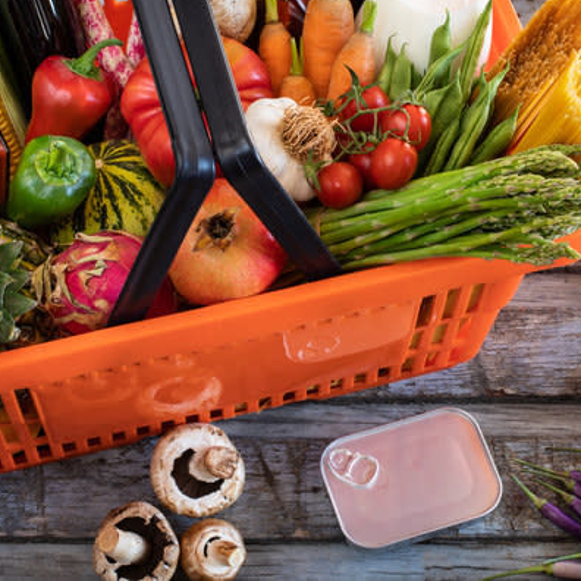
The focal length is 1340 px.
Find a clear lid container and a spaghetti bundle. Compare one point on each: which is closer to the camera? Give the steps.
Clear lid container: pixel (410, 477), depth: about 85.9 cm
Spaghetti bundle: pixel (564, 81), depth: about 75.6 cm
Depths: 75.6 < 85.9
Closer: spaghetti bundle
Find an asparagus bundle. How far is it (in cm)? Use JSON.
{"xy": [473, 213], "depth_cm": 78.0}
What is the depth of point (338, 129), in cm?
81.2
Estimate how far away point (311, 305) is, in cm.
76.1
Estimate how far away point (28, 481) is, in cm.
85.7
